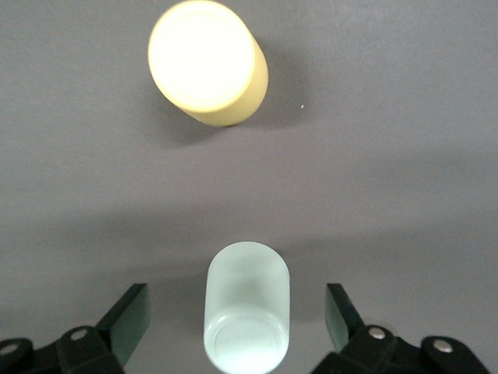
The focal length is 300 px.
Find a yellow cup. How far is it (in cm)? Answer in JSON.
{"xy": [208, 63], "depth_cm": 15.3}
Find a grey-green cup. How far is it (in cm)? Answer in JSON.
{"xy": [246, 312], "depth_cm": 17.5}
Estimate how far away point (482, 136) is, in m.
0.246
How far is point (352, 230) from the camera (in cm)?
26.3
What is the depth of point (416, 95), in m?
0.238
